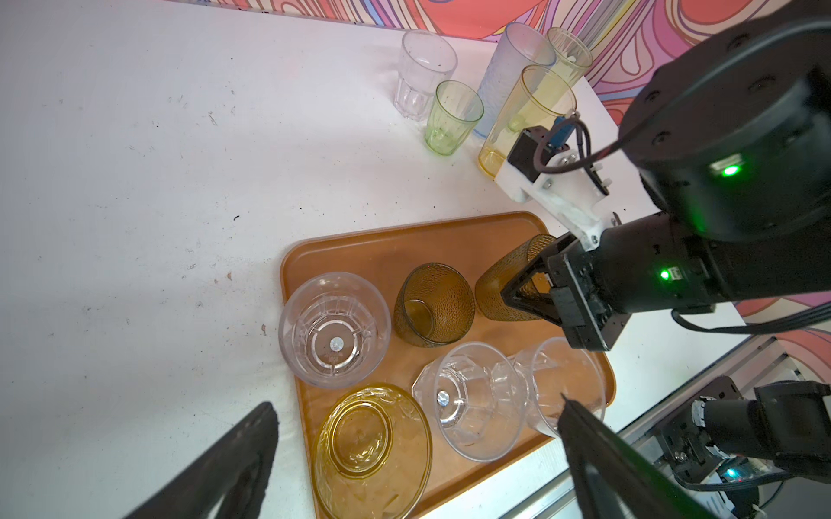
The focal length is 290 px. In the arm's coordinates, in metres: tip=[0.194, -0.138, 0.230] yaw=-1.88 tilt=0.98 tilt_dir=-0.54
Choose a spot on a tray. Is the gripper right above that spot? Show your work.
Tray: at (465, 244)
Spot straight below the gripper: (341, 417)
Error right in the picture ≈ 0.147 m
Error up in the picture ≈ 0.199 m
Picture right, in the arm's axes = (cos(yaw), sin(yaw)) = (cos(-1.88), sin(-1.88)) = (-0.304, -0.953)
Picture up, in the arm's axes = (-sin(yaw), cos(yaw)) = (0.953, -0.304)
Move = error right * picture right + error up * picture up = 0.147 * (-0.304, -0.953) + 0.199 * (0.953, -0.304) = (0.145, -0.201) m
Goal = tip + move = (0.194, -0.138) + (0.145, -0.201) = (0.339, -0.339) m
Distance to move = sqrt(0.145^2 + (-0.201)^2) = 0.248 m
Lined up (within 0.02 m)? 0.248 >= 0.02, so no
